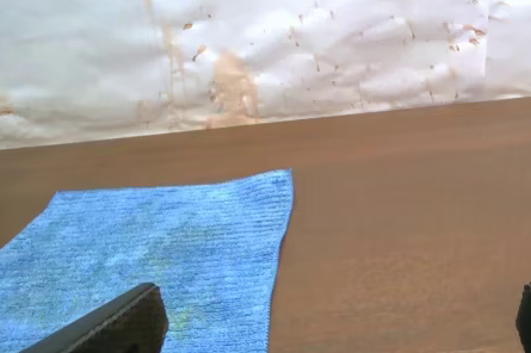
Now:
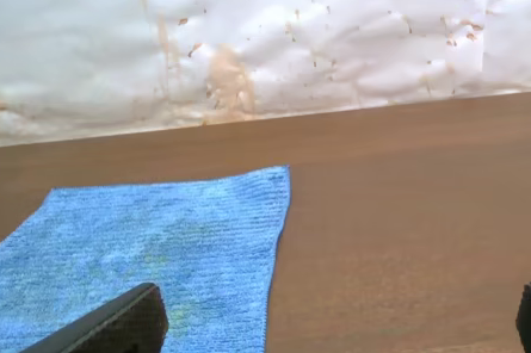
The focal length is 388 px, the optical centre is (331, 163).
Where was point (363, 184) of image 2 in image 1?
[366, 188]
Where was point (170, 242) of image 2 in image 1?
[173, 245]
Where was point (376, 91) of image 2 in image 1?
[379, 95]
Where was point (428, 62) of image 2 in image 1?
[431, 67]
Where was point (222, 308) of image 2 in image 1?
[225, 311]
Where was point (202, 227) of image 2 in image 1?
[205, 230]
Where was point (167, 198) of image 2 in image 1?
[171, 201]
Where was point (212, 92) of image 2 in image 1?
[216, 96]
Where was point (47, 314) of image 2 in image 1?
[51, 316]
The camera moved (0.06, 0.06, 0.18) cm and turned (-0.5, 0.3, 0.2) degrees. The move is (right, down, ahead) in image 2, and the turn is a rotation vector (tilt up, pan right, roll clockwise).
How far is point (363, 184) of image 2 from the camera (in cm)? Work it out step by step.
Match in image 1: (366, 188)
Lens distortion: small
Without the rotation = (366, 188) rotated by (0.5, -0.3, -0.2) degrees = (364, 184)
Shift in x = 364 - 363 = 1 px, too small to triangulate
Depth ~ 43.2 cm
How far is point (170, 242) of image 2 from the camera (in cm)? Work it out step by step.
Match in image 1: (173, 245)
Lens distortion: small
Without the rotation = (173, 245) rotated by (0.5, -0.3, -0.2) degrees = (171, 242)
Shift in x = 171 - 170 = 1 px, too small to triangulate
Depth ~ 36.9 cm
